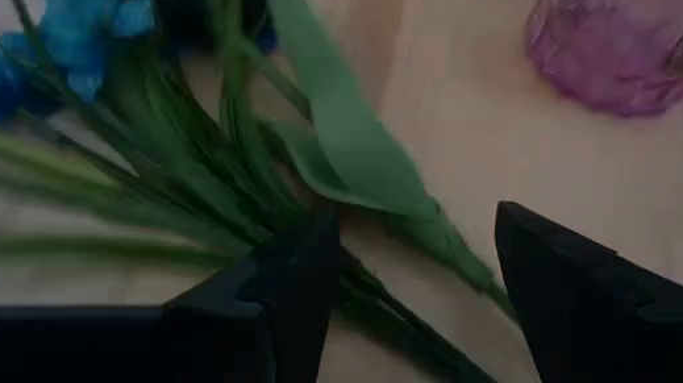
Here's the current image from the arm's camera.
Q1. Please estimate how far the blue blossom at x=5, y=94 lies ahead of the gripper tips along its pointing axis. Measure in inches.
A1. roughly 1.3 in

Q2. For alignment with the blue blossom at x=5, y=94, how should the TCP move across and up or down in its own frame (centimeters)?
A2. 12.9 cm to the left, 2.7 cm up

